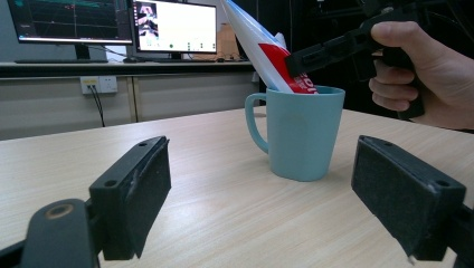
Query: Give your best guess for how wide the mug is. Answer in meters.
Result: ~0.102 m.
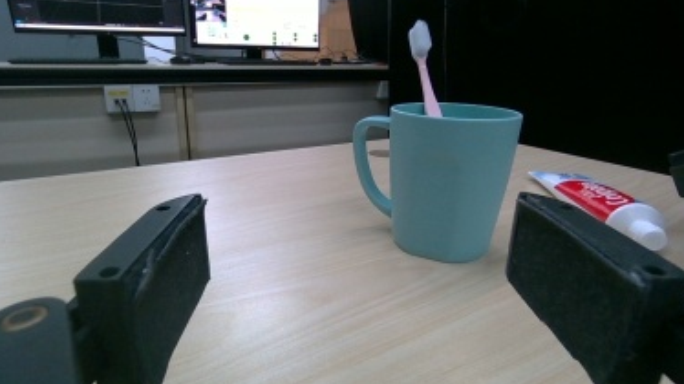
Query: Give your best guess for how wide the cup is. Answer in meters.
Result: ~0.109 m.
